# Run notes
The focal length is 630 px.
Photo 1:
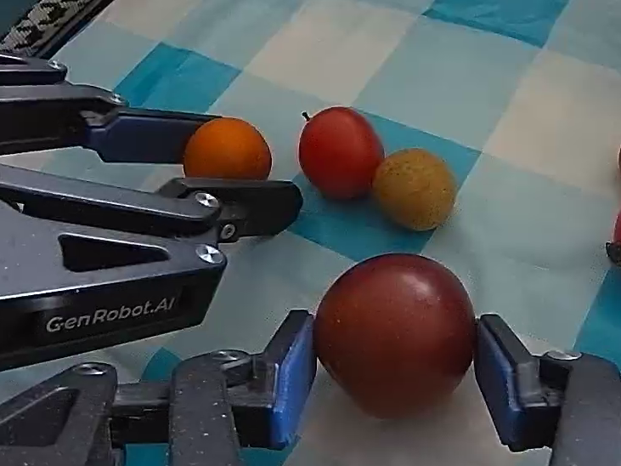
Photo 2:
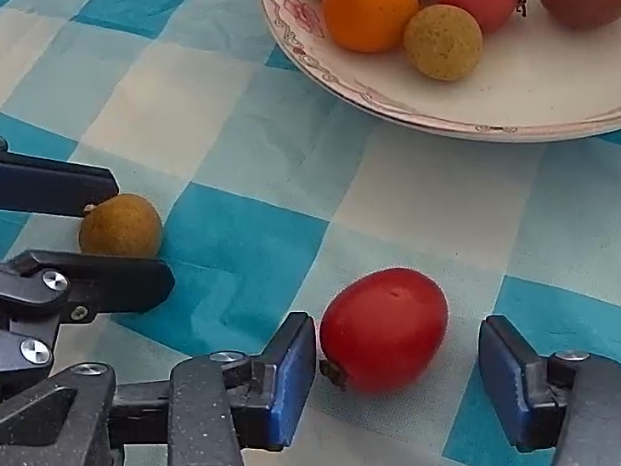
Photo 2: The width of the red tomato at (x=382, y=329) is 0.029 metres.
